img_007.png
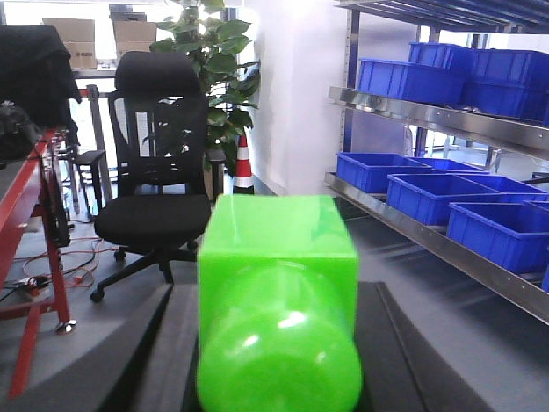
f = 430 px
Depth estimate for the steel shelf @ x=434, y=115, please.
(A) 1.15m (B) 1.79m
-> (B)
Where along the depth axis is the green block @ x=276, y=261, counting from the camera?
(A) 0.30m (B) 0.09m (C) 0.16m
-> (B)
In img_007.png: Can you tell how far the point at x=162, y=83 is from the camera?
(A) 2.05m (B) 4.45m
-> (A)
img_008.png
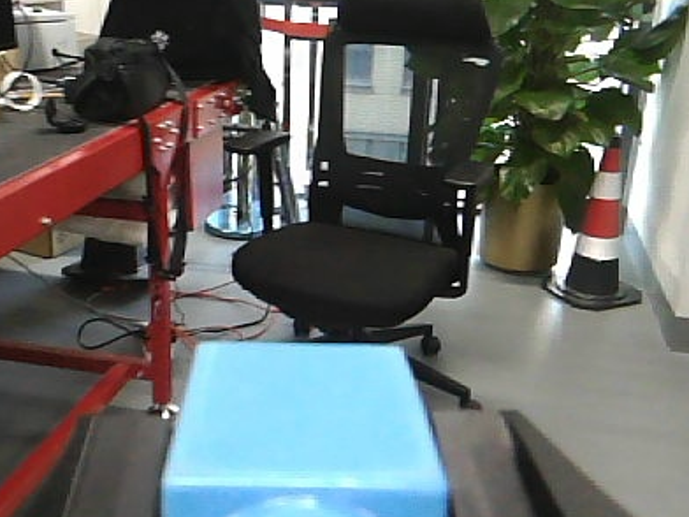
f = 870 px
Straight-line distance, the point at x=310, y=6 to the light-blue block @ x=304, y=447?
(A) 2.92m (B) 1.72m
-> (A)
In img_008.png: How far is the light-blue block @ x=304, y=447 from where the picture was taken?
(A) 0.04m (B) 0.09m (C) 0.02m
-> (B)
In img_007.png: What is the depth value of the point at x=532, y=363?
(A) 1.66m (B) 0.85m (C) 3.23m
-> (A)
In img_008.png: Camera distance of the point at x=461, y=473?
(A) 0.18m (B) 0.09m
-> (B)
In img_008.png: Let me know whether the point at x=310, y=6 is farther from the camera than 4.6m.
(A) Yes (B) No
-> (B)
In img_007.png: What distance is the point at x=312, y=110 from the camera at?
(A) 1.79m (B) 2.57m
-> (B)
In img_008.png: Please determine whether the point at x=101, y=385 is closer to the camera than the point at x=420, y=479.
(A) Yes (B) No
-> (B)
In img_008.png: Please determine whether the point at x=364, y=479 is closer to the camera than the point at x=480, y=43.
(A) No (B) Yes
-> (B)
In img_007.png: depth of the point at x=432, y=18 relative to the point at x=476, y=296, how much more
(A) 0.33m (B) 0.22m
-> (A)
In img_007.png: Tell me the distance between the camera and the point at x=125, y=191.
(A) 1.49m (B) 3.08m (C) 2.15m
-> (C)
